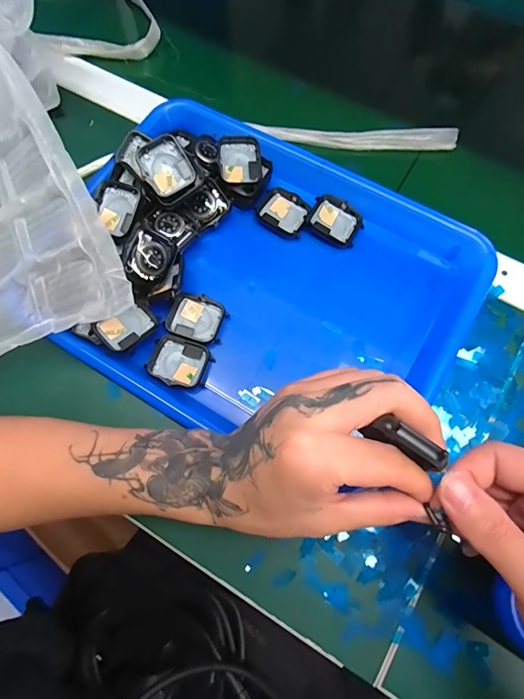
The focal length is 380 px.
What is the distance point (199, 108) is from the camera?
362 millimetres

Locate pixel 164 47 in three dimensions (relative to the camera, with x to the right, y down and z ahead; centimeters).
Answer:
(-11.0, -33.9, 42.7)

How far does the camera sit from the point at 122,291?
28.2 cm

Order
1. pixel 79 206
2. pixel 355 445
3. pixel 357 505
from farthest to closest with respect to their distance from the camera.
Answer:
pixel 79 206 > pixel 357 505 > pixel 355 445

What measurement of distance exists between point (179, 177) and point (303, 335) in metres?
0.167

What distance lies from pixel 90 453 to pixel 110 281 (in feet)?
0.397

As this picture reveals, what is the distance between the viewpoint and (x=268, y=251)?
0.333 metres

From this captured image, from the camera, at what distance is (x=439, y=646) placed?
0.255 m

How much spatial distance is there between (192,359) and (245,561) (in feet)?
0.505

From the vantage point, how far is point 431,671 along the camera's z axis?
0.822ft

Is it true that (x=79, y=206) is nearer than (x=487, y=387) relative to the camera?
Yes

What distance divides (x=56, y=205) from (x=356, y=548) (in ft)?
1.097

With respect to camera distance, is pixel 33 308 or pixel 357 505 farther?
pixel 33 308

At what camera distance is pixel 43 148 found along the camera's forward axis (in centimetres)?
26.8

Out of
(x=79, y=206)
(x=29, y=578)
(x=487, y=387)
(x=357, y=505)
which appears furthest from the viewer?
(x=29, y=578)

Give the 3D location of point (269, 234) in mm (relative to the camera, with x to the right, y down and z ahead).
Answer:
(6, -102, 337)

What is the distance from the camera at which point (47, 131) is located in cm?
26.5

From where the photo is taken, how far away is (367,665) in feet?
0.832

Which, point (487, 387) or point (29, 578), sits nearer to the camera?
point (487, 387)

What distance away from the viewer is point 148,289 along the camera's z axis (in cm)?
30.3

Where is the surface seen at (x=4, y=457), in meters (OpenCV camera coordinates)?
(-0.171, 0.072, 0.252)

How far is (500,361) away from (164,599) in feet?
1.196

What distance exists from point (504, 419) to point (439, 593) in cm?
13.6
